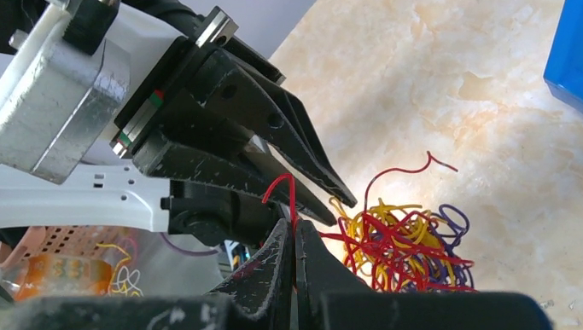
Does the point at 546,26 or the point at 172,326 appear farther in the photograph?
the point at 546,26

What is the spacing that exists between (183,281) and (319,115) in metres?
0.342

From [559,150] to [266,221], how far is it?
12.53 inches

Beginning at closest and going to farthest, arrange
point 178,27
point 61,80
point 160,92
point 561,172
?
point 61,80 → point 160,92 → point 178,27 → point 561,172

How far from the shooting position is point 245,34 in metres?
0.641

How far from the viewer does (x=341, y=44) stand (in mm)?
509

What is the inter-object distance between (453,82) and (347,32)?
0.631 feet

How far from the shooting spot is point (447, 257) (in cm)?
19.4

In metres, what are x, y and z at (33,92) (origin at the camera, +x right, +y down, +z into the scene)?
(-0.074, -0.021, 0.109)

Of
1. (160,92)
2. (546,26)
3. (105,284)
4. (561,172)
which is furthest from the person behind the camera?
(105,284)

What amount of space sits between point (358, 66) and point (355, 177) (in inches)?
5.92

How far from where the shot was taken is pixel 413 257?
7.48 inches

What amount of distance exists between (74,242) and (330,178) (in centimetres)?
75.2

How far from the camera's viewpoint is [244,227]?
1.457 ft

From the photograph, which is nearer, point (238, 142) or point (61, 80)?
point (61, 80)

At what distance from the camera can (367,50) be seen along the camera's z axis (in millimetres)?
471

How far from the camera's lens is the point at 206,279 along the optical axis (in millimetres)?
553

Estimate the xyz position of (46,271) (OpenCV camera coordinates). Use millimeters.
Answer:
(-449, 196, 687)

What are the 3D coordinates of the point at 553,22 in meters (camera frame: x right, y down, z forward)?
(0.232, -0.126, 0.315)

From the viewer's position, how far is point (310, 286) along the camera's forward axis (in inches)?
3.12

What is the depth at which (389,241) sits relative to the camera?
0.188 metres

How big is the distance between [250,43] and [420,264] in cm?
55.4

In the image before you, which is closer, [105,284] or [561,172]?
[561,172]
